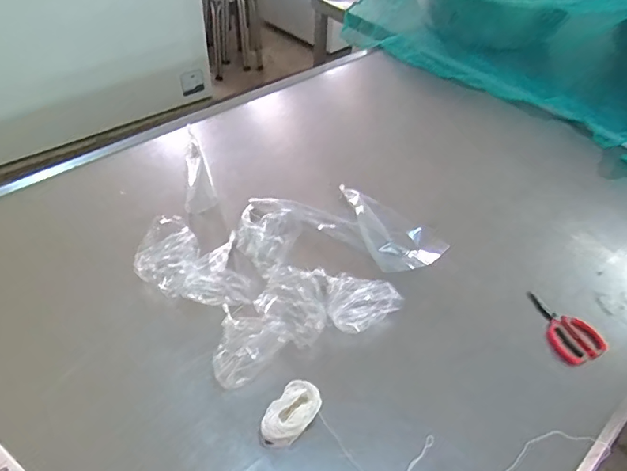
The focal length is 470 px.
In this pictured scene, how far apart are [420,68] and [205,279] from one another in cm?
105.5

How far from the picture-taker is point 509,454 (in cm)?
64.5

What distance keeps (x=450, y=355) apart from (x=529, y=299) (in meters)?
0.193

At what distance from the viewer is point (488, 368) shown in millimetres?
763

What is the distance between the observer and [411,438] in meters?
0.678

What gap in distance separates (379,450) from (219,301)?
0.331 m

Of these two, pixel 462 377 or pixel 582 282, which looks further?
pixel 582 282

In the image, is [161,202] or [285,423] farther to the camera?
[161,202]

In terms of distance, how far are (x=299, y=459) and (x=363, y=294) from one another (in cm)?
26.9

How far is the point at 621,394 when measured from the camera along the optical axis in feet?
2.342

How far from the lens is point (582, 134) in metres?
1.246

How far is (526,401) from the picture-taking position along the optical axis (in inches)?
28.37

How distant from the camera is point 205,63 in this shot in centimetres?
253.2

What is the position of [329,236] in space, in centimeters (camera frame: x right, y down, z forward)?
(3.1, 0.2, 92.9)

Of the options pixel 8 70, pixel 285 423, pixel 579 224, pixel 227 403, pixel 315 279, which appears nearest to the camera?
pixel 285 423

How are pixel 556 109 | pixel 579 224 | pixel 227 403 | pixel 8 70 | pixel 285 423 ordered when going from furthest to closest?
pixel 8 70 > pixel 556 109 > pixel 579 224 > pixel 227 403 > pixel 285 423

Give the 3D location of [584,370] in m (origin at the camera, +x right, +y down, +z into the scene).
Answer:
(0.435, 0.216, 0.748)

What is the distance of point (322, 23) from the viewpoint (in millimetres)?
1956

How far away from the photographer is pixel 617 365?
746 millimetres

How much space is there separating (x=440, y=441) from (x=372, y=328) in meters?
0.205

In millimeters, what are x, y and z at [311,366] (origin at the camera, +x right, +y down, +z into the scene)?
(-4, 203, 720)

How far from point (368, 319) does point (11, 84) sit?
2.197 metres

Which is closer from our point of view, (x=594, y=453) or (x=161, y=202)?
(x=594, y=453)
